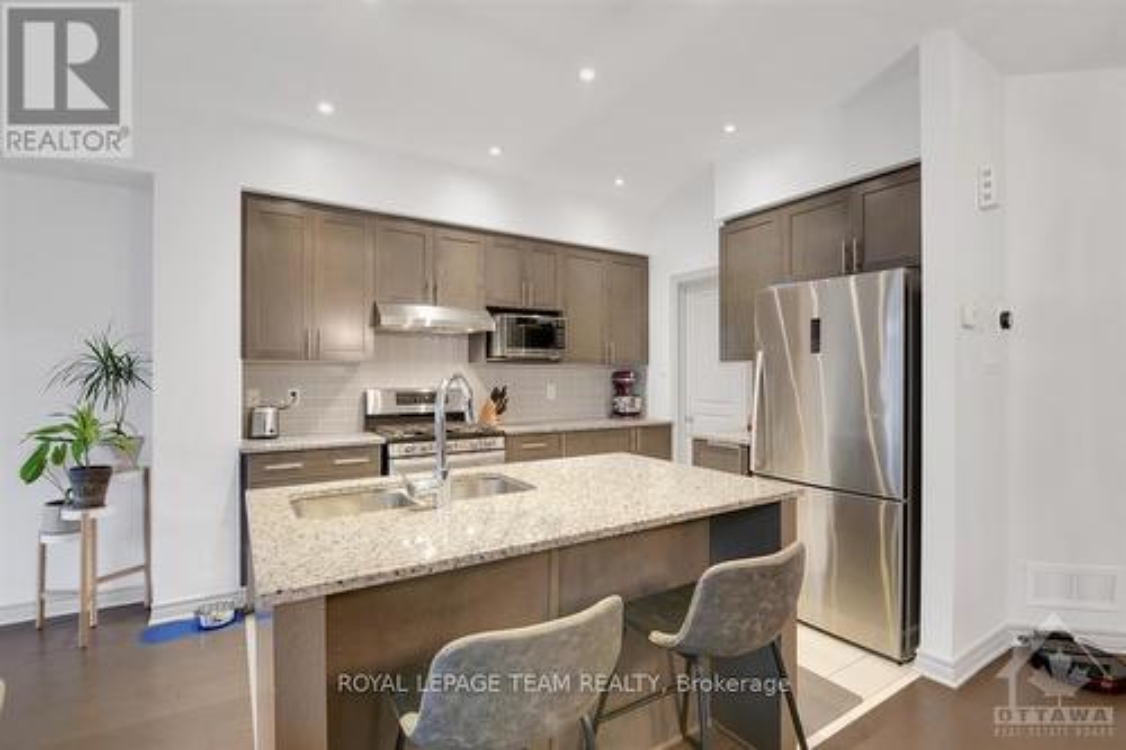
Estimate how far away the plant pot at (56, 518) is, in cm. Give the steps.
Edges: (40, 522), (78, 522)
Physical size ≈ 19.1 cm
Size in pixels = 78 − 40 = 38 px
Focal length ≈ 550 px
Depth = focal length × physical size ÷ size in pixels = 550 × 19.1 ÷ 38 = 276.4 cm
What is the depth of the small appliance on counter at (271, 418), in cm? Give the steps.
Edges: (247, 420), (297, 402)
Physical size ≈ 32.7 cm
Size in pixels = √((297 − 247)² + (420 − 402)²) = 53 px
Depth = focal length × physical size ÷ size in pixels = 550 × 32.7 ÷ 53 = 339.3 cm
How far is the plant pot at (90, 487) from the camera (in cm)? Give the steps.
Edges: (67, 475), (111, 475)
Physical size ≈ 21.9 cm
Size in pixels = 111 − 67 = 44 px
Depth = focal length × physical size ÷ size in pixels = 550 × 21.9 ÷ 44 = 273.8 cm
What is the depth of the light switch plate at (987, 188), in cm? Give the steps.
Edges: (988, 166), (988, 209)
Physical size ≈ 20.0 cm
Size in pixels = 209 − 166 = 43 px
Depth = focal length × physical size ÷ size in pixels = 550 × 20.0 ÷ 43 = 255.8 cm
